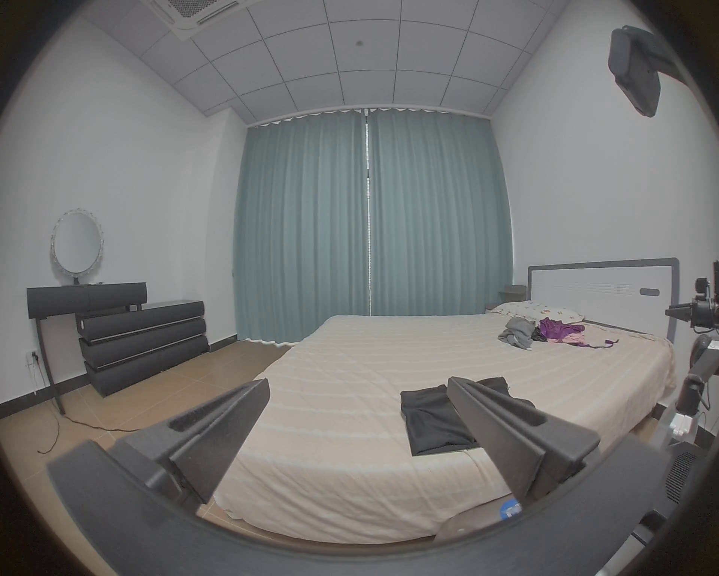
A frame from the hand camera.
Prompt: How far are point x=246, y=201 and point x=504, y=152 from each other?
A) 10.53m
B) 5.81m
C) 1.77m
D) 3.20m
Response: D) 3.20m

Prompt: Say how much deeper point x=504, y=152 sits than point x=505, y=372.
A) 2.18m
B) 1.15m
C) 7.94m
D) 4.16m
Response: B) 1.15m

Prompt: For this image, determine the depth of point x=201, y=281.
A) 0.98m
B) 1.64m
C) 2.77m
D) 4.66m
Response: B) 1.64m

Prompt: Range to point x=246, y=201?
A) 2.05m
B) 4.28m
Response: A) 2.05m

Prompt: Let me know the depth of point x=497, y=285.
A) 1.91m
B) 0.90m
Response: A) 1.91m

